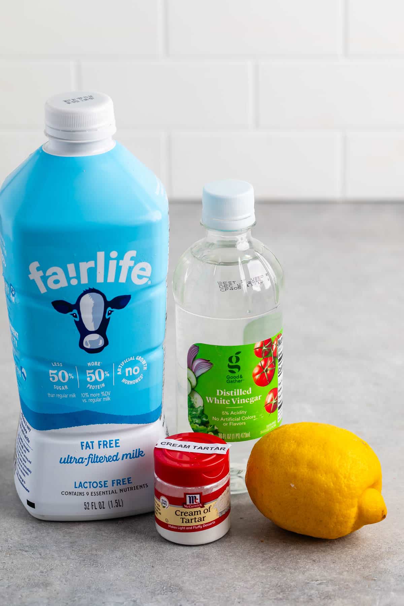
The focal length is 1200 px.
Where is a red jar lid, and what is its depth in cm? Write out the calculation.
Position in the image: (191, 462)
Edges: (154, 465), (228, 460)
Size in pixels = sqrt((228 - 154)**2 + (465 - 460)**2) = 74 px
True size ~ 4.6 cm
Depth = focal length * true size / size in pixels = 1200 * 4.6 / 74 = 74.6 cm
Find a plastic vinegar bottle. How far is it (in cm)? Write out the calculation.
Position in the image: (228, 328)
Edges: (226, 182), (233, 493)
Size in pixels = sqrt((233 - 226)**2 + (493 - 182)**2) = 311 px
True size ~ 20.9 cm
Depth = focal length * true size / size in pixels = 1200 * 20.9 / 311 = 80.6 cm
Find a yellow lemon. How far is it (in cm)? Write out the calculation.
Position in the image: (315, 480)
Edges: (249, 460), (383, 500)
Size in pixels = sqrt((383 - 249)**2 + (500 - 460)**2) = 140 px
True size ~ 8.6 cm
Depth = focal length * true size / size in pixels = 1200 * 8.6 / 140 = 73.7 cm
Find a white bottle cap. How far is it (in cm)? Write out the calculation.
Position in the image: (79, 116)
Edges: (45, 116), (114, 117)
Size in pixels = sqrt((114 - 45)**2 + (117 - 116)**2) = 69 px
True size ~ 4.2 cm
Depth = focal length * true size / size in pixels = 1200 * 4.2 / 69 = 73.0 cm
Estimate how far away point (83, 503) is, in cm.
78.4
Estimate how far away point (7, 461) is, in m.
0.86
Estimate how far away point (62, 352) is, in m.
0.75
